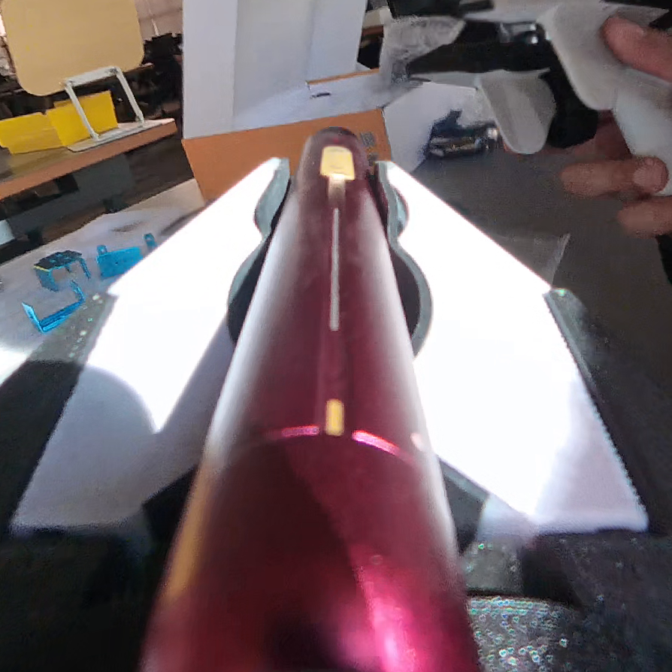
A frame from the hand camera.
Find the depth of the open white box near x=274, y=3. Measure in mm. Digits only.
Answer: 773
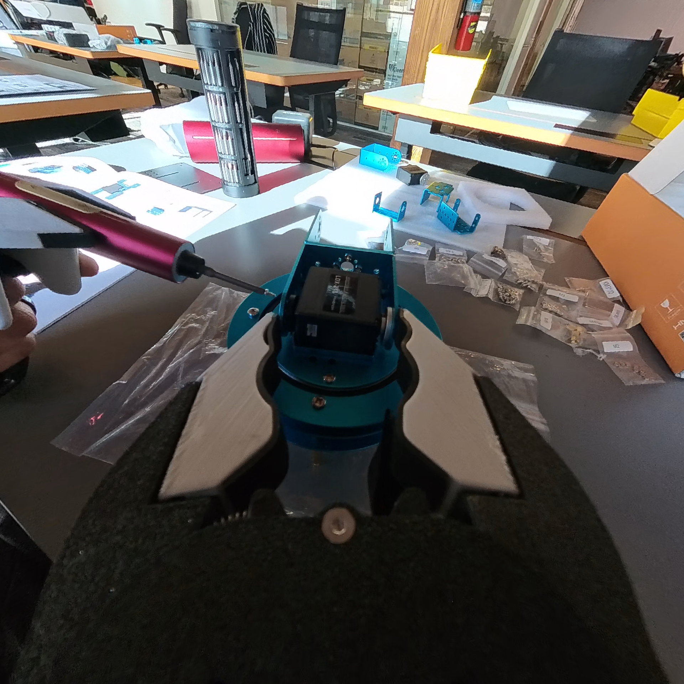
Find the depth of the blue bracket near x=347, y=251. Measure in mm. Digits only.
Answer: 173
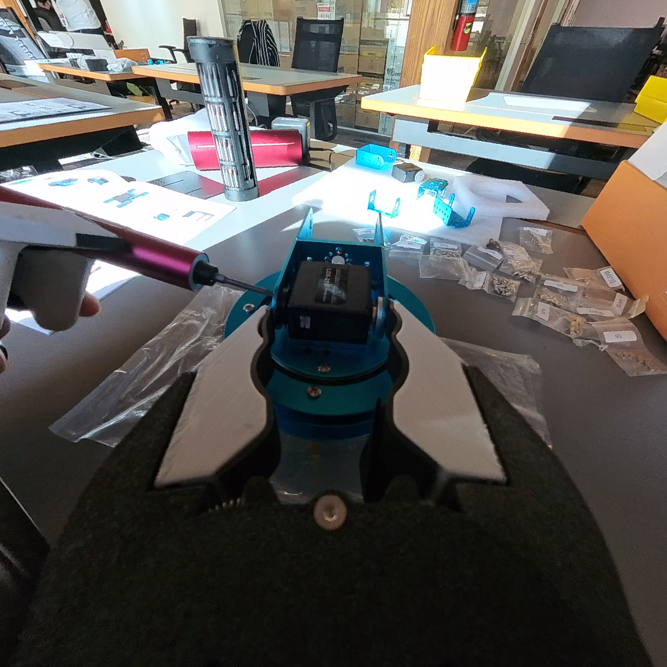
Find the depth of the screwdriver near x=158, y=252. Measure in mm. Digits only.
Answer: 131
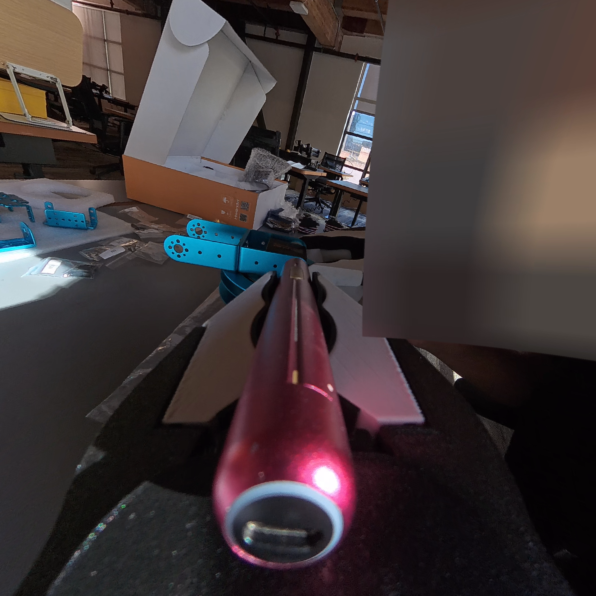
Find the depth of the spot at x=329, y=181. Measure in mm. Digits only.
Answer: 2391
